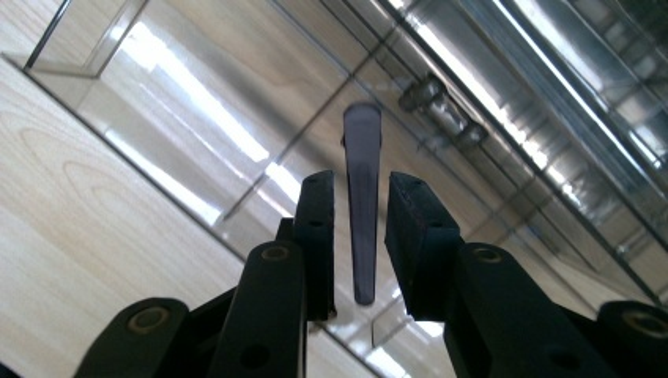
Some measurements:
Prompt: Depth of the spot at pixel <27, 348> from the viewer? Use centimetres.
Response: around 22.2 cm

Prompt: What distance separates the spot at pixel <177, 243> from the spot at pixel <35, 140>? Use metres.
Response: around 0.100 m

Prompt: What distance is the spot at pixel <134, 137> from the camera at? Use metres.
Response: around 0.196 m

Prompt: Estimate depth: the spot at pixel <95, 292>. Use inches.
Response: around 8.4 in

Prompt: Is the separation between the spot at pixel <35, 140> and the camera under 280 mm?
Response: yes

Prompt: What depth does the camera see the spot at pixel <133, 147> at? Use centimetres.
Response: around 19.7 cm

